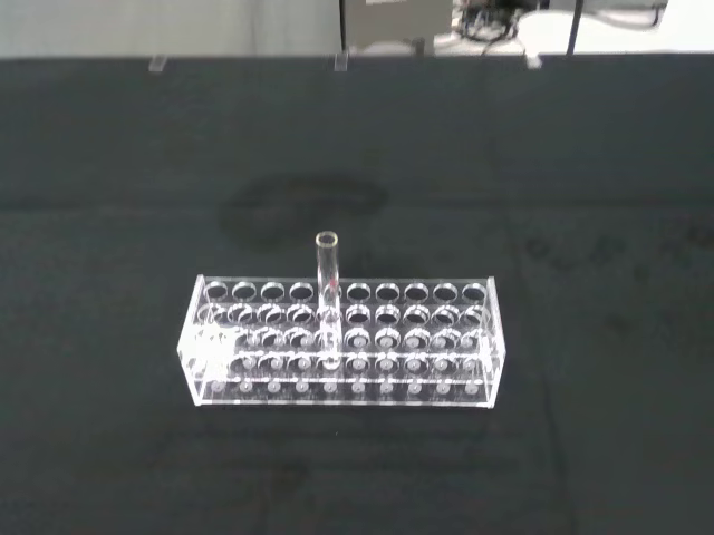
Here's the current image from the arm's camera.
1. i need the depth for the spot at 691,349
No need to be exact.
The estimated depth of the spot at 691,349 from the camera is 608 millimeters.
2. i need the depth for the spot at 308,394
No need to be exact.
The estimated depth of the spot at 308,394 from the camera is 570 millimeters.
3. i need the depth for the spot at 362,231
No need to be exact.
The estimated depth of the spot at 362,231 from the camera is 719 millimeters.
